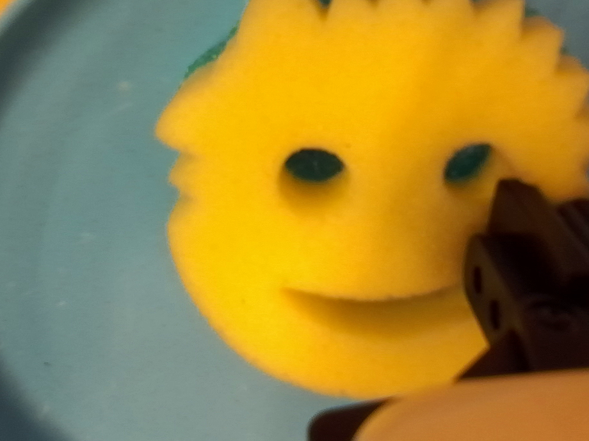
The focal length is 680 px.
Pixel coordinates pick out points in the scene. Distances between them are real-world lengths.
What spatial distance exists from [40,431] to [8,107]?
11.7 cm

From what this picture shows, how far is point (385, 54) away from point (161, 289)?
11.0 centimetres

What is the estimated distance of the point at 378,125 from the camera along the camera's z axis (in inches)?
5.49

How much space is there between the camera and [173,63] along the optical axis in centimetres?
17.0

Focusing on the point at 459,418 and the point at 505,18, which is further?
the point at 505,18

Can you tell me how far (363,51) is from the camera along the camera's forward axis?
13.2 centimetres

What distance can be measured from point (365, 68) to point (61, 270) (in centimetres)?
11.1

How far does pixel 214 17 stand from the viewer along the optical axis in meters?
0.17

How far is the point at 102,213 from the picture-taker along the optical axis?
0.19 meters

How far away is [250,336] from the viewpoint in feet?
0.52

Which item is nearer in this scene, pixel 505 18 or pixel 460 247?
pixel 505 18

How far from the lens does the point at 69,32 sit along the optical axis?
157 mm

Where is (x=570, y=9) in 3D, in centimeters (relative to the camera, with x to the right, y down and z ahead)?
(7.4, -5.6, 18.7)

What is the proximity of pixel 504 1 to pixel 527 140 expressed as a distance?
0.096 feet

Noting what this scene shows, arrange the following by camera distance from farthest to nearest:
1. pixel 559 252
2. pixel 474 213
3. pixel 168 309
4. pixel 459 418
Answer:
pixel 168 309, pixel 474 213, pixel 559 252, pixel 459 418

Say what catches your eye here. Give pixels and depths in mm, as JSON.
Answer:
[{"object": "smiley-faced yellow sponge", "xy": [347, 221], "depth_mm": 149}, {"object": "blue plate", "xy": [53, 246], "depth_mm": 190}]

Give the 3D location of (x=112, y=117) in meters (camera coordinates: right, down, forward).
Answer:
(-0.047, -0.027, 0.174)

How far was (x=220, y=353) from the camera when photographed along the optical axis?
23.0 centimetres
